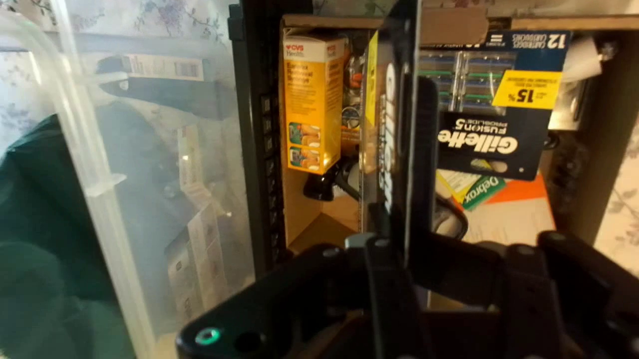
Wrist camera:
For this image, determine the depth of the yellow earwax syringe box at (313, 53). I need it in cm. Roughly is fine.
Approx. 33 centimetres.
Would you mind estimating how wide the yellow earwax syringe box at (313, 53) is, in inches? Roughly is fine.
Approx. 2 inches.
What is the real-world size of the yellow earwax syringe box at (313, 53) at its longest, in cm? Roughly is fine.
Approx. 13 centimetres.
